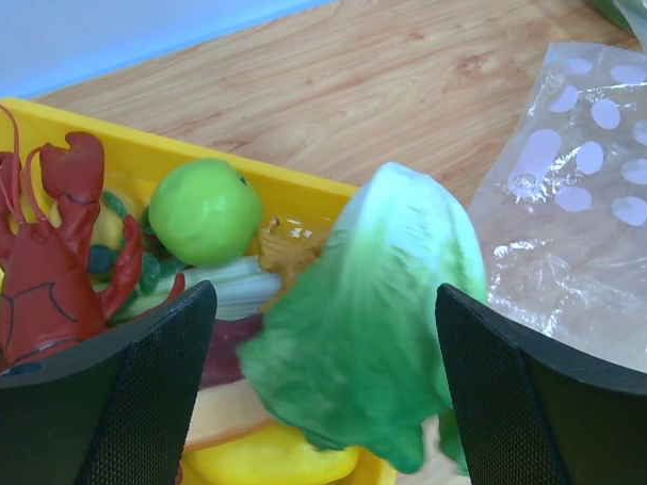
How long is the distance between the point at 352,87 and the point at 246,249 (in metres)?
0.236

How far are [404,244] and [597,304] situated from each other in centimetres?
32.0

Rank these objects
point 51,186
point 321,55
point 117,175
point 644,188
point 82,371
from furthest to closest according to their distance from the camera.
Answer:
point 321,55, point 117,175, point 644,188, point 51,186, point 82,371

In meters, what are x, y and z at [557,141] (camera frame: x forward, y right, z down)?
(0.342, 0.196, -0.085)

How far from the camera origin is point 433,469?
0.320 meters

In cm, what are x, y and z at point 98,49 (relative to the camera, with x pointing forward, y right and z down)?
(41.9, -22.8, -19.6)

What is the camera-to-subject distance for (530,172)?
13.46 inches

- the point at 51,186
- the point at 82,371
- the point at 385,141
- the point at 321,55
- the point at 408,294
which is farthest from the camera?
the point at 321,55

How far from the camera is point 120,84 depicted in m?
0.423

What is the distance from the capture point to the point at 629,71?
1.119 feet

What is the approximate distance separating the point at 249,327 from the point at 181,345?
0.158 metres

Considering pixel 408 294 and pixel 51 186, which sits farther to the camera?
pixel 51 186

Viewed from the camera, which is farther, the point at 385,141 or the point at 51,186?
the point at 385,141

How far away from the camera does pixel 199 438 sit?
0.239 meters

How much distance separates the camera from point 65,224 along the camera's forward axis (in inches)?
10.79

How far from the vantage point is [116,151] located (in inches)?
13.64

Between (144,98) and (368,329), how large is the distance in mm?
370

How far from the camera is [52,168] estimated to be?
298 millimetres

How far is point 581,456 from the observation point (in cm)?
6.9

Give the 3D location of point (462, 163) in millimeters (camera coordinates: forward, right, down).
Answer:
(425, 143, -81)

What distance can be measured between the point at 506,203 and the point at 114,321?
0.360 meters

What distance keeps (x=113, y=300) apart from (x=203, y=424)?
0.096m

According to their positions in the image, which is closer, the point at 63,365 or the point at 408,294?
the point at 63,365
